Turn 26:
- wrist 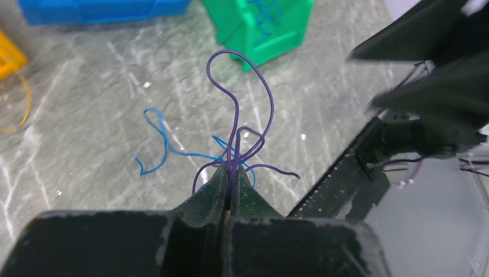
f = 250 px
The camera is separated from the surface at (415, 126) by 0.436 m.
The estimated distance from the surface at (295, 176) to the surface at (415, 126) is 0.243 m.
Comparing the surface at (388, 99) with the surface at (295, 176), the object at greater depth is the surface at (295, 176).
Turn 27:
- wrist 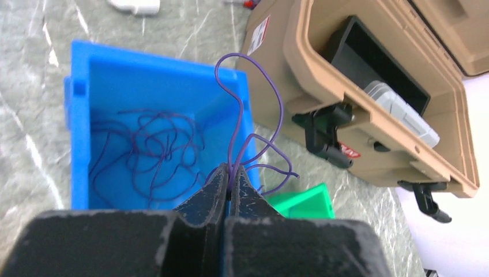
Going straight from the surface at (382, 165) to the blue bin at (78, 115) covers 0.437 m.
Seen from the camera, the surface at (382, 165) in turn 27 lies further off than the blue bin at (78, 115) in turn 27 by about 0.255 m.
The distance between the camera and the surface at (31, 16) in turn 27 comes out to 0.258 m.
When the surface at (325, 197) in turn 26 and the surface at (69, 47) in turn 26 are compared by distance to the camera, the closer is the surface at (69, 47) in turn 26.
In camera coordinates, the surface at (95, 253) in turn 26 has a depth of 0.031 m.
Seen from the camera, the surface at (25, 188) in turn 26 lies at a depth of 0.226 m.
